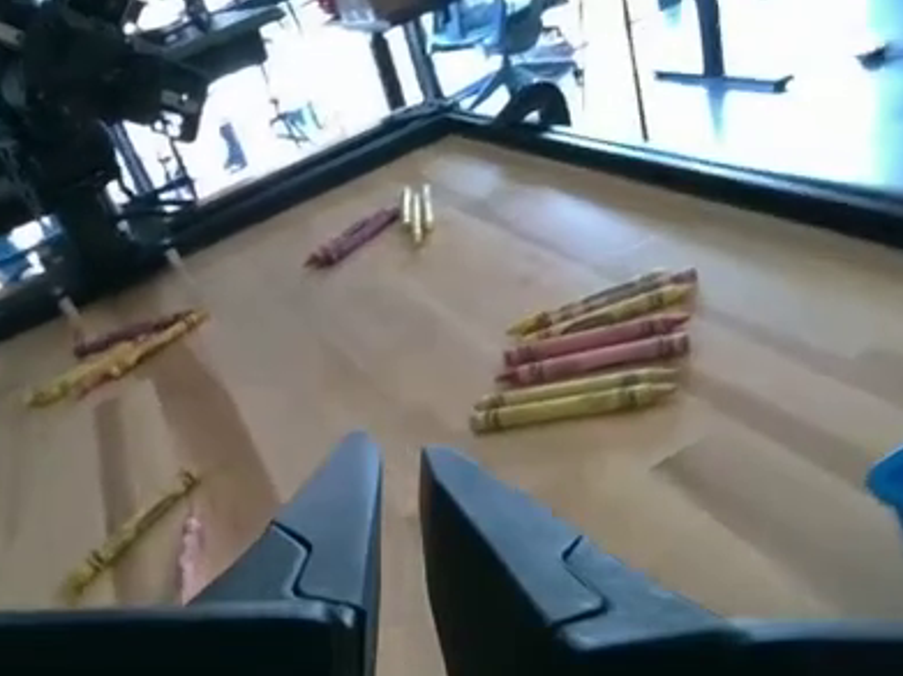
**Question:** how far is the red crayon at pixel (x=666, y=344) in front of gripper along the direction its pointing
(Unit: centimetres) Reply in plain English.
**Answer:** Moving straight along its axis, the tool tip reaches the level of the red crayon at pixel (x=666, y=344) after 23.4 centimetres.

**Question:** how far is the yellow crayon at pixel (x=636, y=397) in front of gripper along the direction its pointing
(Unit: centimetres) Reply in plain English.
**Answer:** Moving straight along its axis, the tool tip reaches the level of the yellow crayon at pixel (x=636, y=397) after 20.5 centimetres.

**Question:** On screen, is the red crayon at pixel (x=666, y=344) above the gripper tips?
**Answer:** Yes.

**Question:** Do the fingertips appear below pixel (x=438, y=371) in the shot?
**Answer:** Yes.

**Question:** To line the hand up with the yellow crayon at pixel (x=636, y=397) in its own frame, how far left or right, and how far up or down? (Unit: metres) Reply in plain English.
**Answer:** To line the gripper up with the yellow crayon at pixel (x=636, y=397) in its own frame, it should move 0.118 metres to the right and 0.083 metres down.

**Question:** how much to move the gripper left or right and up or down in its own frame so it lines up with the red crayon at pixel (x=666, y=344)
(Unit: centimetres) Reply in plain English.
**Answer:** To center the red crayon at pixel (x=666, y=344) on the tool axis, the gripper moves 14.0 centimetres to the right and 6.9 centimetres down.

